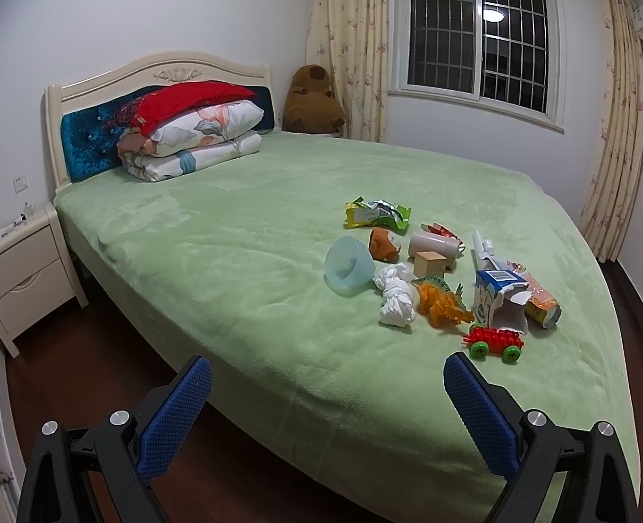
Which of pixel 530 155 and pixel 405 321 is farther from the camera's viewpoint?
pixel 530 155

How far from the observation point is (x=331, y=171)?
102.4cm

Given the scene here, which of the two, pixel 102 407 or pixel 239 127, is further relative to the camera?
pixel 239 127

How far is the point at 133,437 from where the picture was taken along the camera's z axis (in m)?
0.06

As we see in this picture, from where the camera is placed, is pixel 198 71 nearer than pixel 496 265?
No

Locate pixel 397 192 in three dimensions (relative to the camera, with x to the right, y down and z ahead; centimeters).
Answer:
(21.6, -19.7, 79.5)

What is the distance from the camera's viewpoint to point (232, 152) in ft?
4.28

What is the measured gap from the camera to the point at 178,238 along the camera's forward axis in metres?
0.52

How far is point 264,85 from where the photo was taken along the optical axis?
2.02 m

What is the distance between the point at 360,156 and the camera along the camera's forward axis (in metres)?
1.33

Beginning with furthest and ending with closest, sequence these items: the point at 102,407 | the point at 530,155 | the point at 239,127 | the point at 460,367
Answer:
the point at 530,155 > the point at 239,127 > the point at 102,407 > the point at 460,367

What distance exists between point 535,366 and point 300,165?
1.08 metres

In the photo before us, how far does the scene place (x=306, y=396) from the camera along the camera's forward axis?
0.893 ft

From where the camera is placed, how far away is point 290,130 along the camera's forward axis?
2.31 m

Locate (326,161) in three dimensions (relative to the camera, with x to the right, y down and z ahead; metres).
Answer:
(0.022, -0.435, 1.212)

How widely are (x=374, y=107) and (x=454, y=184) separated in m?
1.64

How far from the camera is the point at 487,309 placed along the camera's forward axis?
11.27 inches

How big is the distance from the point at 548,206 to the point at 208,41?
222.7 centimetres

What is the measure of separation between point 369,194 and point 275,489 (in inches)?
31.04

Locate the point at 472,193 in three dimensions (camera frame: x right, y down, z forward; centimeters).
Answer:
(49.2, -23.0, 84.6)

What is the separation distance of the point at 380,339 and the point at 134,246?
1.656ft

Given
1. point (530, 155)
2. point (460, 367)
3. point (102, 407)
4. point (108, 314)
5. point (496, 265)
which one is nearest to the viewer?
point (460, 367)

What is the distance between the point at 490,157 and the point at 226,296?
93.44 inches
